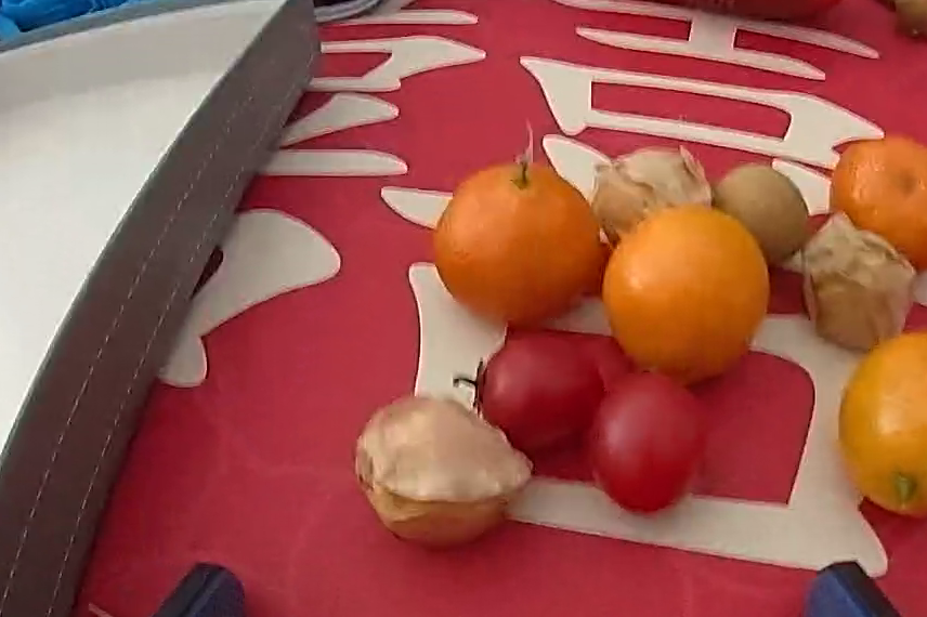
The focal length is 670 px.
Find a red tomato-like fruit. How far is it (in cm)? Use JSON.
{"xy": [650, 427], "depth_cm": 11.1}
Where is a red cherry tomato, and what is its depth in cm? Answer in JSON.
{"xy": [542, 388], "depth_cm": 11.9}
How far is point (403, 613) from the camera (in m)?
0.112
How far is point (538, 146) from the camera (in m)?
0.190
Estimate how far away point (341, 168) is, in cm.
18.6
